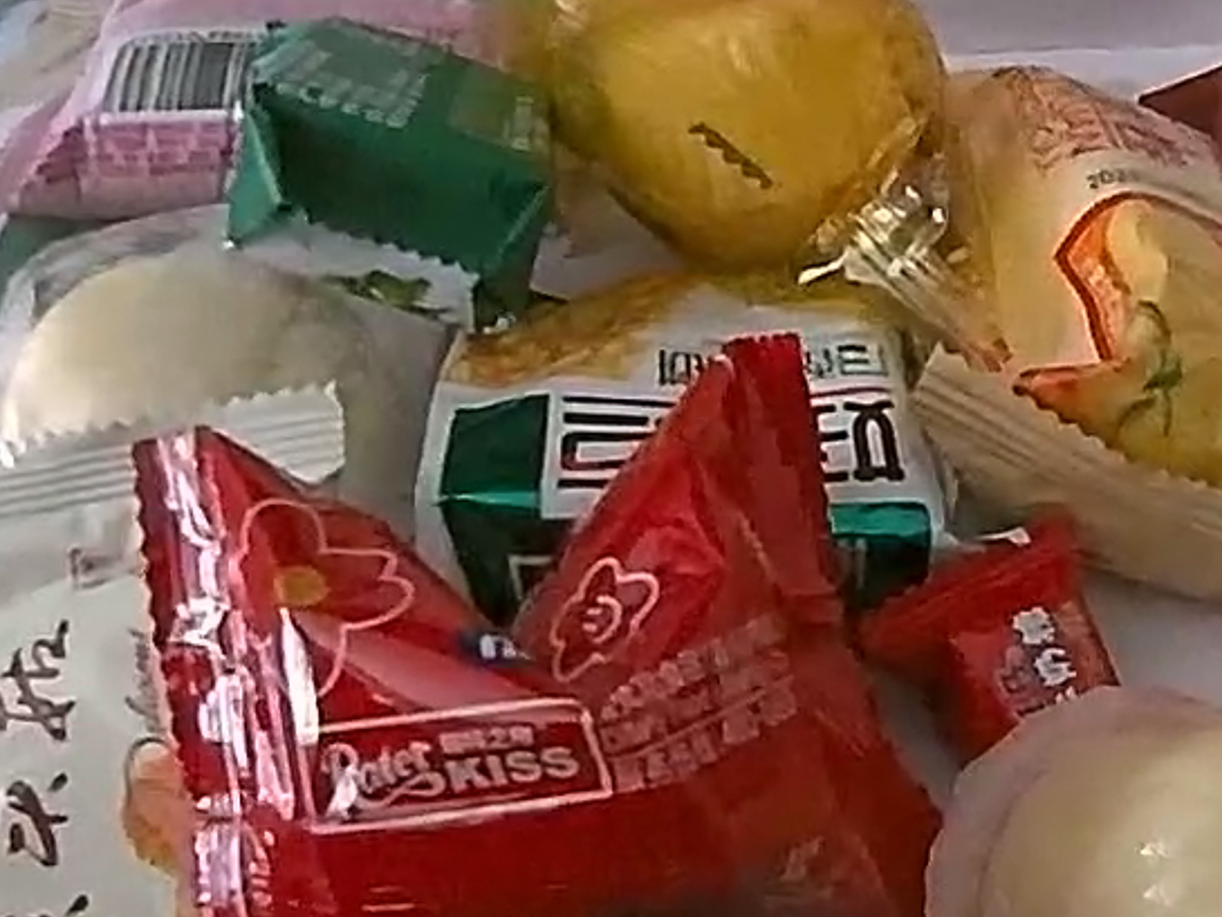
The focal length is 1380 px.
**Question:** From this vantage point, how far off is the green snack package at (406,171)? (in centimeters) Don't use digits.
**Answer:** sixteen centimetres

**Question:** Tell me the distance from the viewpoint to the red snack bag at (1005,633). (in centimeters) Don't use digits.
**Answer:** fifteen centimetres

